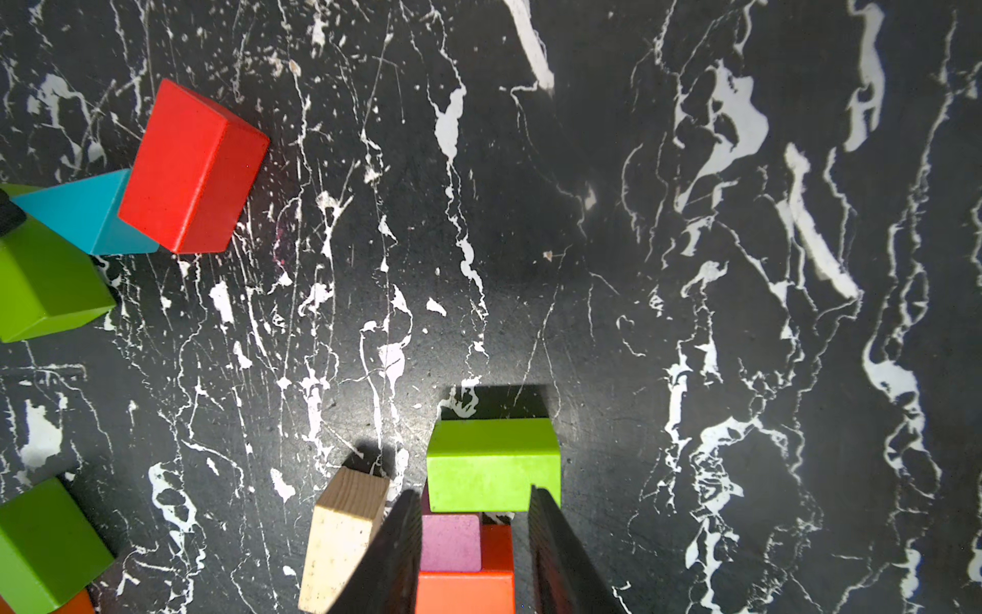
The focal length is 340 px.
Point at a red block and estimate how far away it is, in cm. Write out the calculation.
Pixel: (199, 156)
Edges: (161, 244), (218, 104)
Size in pixels = sqrt((218 - 161)^2 + (244 - 104)^2) = 151 px
True size ≈ 5.9 cm
Distance from the camera = focal length * true size / size in pixels = 340 * 5.9 / 151 = 13.3 cm
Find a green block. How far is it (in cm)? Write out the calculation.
Pixel: (489, 459)
Edges: (427, 467), (560, 464)
Size in pixels = sqrt((560 - 427)^2 + (467 - 464)^2) = 133 px
True size ≈ 6.0 cm
Distance from the camera = focal length * true size / size in pixels = 340 * 6.0 / 133 = 15.3 cm
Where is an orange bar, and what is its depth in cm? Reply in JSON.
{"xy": [468, 591], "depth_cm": 16.7}
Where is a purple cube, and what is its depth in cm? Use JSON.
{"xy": [451, 531], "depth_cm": 16.2}
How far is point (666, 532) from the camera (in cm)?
18.8
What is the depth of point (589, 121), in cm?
15.5
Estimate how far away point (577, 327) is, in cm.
17.1
